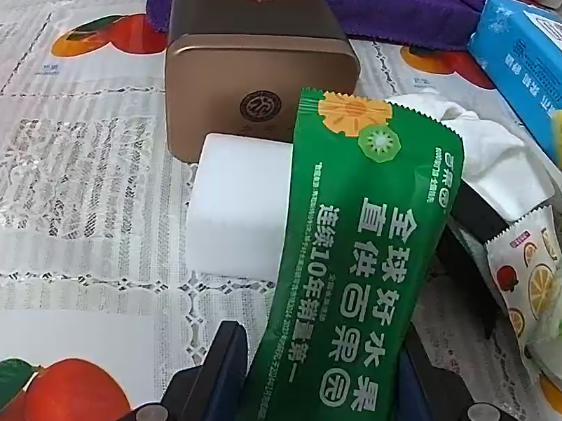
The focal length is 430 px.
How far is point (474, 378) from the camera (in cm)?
15.8
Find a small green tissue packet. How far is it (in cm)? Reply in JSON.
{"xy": [375, 169], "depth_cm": 11.8}
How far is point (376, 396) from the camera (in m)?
0.101
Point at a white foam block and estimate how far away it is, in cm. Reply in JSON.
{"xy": [239, 197], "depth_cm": 14.7}
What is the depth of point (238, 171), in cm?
15.1
